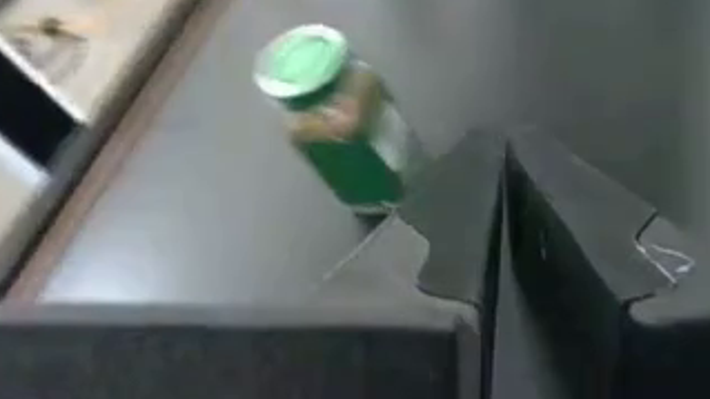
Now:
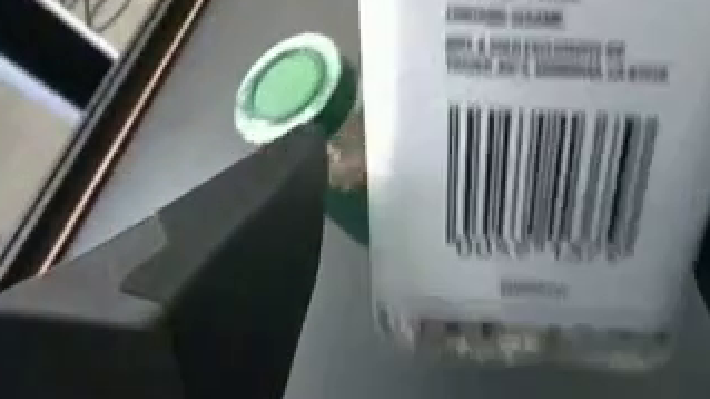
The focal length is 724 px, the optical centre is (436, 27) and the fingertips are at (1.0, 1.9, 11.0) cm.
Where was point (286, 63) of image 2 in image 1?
[304, 45]
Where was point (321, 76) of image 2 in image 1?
[334, 55]
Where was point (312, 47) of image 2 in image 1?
[325, 36]
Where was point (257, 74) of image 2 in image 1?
[279, 52]
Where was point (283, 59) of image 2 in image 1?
[302, 41]
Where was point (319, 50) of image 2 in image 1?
[331, 38]
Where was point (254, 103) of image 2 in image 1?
[278, 68]
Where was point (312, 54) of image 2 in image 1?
[326, 41]
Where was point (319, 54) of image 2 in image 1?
[332, 41]
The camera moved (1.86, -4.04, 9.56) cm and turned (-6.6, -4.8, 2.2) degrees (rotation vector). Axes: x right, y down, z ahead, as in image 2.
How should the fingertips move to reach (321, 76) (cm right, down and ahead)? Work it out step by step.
Match in image 1: (334, 55)
Lens distortion: small
With the camera's turn undone = (334, 55) rotated by (6.6, 4.8, -2.2) degrees = (395, -26)
Disparity in y = -26 - 76 = -102 px
Pixels from centre = -26 - 27 = -53 px
Depth = (focal length * move down - pixels from centre * move ahead) / disparity = (724 * (-4.04) - (-53) * 9.56) / (-102) = (-2924.96 - (-506.68)) / (-102) = -2418.28 / (-102) = 23.7 cm
Right of the camera = (x - centre x) * depth / focal length = (321 - 436) * 23.7 / 724 = -3.8 cm
Down from the camera = (y - centre y) * depth / focal length = (76 - 27) * 23.7 / 724 = 1.6 cm
From the fingertips = (right, down, depth) - fingertips = (-3.8, 1.6, 23.7) - (1.0, 1.9, 11.0) = (-4.8, -0.3, 12.7) cm
Between the fingers? no
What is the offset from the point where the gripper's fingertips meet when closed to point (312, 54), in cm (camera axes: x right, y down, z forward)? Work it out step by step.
Match in image 1: (326, 41)
Lens distortion: small
With the camera's turn undone = (326, 41) rotated by (6.6, 4.8, -2.2) degrees = (386, -39)
Disparity in y = -39 - 54 = -93 px
Pixels from centre = -39 - 27 = -66 px
Depth = (focal length * move down - pixels from centre * move ahead) / disparity = (724 * (-4.04) - (-66) * 9.56) / (-93) = (-2924.96 - (-630.96)) / (-93) = -2294 / (-93) = 24.7 cm
Right of the camera = (x - centre x) * depth / focal length = (312 - 436) * 24.7 / 724 = -4.2 cm
Down from the camera = (y - centre y) * depth / focal length = (54 - 27) * 24.7 / 724 = 0.9 cm
From the fingertips = (right, down, depth) - fingertips = (-4.2, 0.9, 24.7) - (1.0, 1.9, 11.0) = (-5.2, -1.0, 13.7) cm
Between the fingers? no
